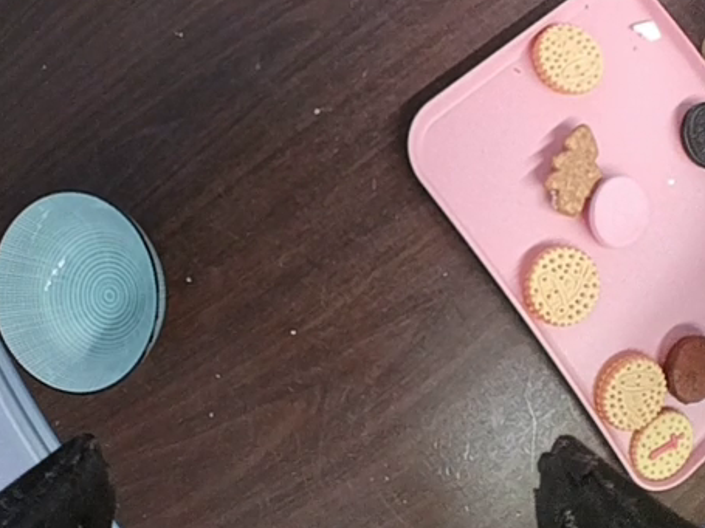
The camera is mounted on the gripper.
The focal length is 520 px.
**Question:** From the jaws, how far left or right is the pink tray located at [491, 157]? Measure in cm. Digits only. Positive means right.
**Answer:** 10.1

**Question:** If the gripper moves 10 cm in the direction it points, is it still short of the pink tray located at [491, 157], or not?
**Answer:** yes

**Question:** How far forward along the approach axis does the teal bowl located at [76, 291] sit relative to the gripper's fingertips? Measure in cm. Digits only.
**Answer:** 17.9

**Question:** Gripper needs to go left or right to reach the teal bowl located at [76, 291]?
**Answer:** left

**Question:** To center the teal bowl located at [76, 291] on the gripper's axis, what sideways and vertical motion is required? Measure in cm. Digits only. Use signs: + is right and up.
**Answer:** [-15.0, -8.2]

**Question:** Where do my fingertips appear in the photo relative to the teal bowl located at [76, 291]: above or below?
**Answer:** below

